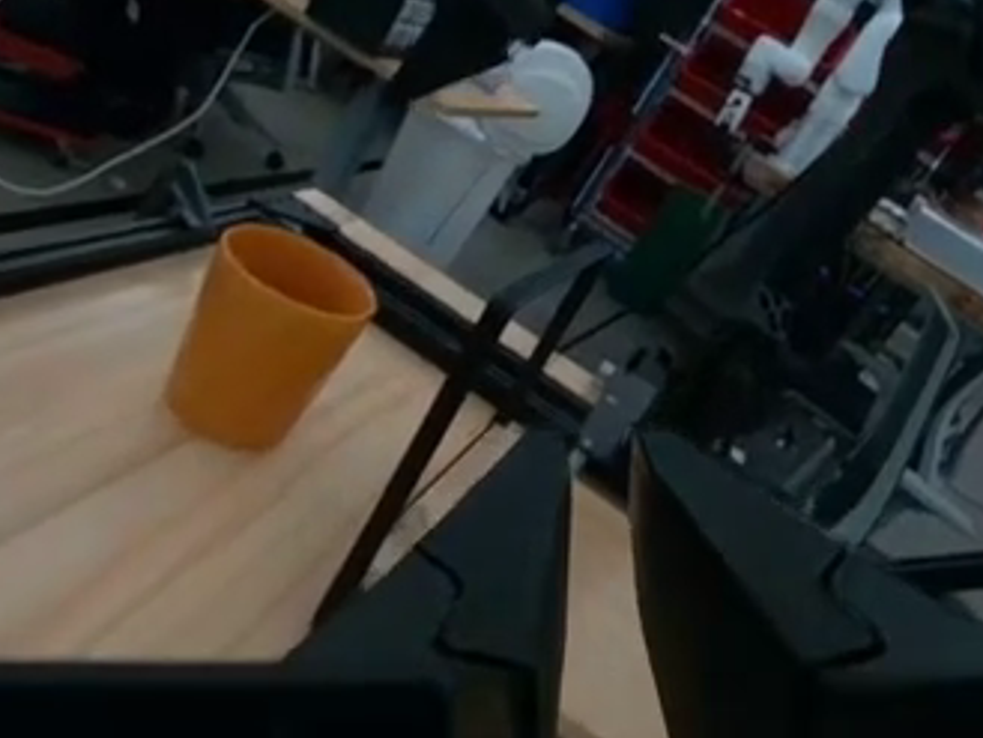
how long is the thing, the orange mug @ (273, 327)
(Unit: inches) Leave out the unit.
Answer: 5
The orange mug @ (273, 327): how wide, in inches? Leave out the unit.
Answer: 3
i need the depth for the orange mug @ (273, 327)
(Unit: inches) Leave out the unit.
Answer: 19
